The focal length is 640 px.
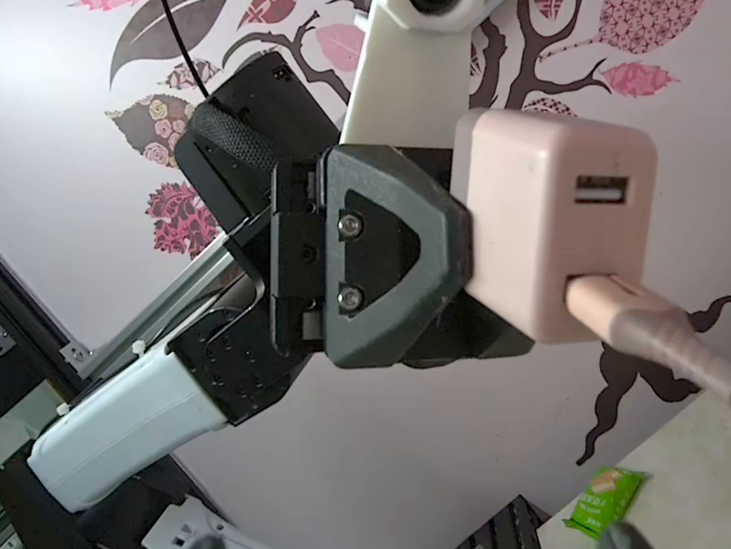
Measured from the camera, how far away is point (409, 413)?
2.501ft

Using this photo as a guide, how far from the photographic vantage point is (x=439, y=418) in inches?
29.99

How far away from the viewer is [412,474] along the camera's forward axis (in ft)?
2.558

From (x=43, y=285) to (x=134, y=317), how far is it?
0.344 ft

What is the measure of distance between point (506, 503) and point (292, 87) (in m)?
0.625

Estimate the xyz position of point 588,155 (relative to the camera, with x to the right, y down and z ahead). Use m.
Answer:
(0.043, -0.021, 0.118)

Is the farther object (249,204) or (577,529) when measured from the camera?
(577,529)

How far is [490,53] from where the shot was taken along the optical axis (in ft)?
2.176

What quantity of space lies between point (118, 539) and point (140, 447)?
0.092 m

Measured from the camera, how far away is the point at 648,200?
12.3cm

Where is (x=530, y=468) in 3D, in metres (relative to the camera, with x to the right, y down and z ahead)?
(0.198, 0.209, 0.769)

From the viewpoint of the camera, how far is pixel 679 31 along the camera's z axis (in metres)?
0.639

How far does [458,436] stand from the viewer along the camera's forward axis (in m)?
0.766

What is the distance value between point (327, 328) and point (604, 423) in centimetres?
63.2

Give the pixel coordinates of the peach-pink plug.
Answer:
[554, 215]

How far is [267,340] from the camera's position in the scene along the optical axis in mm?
330

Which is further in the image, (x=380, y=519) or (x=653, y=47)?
(x=380, y=519)

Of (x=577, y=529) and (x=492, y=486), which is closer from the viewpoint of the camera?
(x=577, y=529)
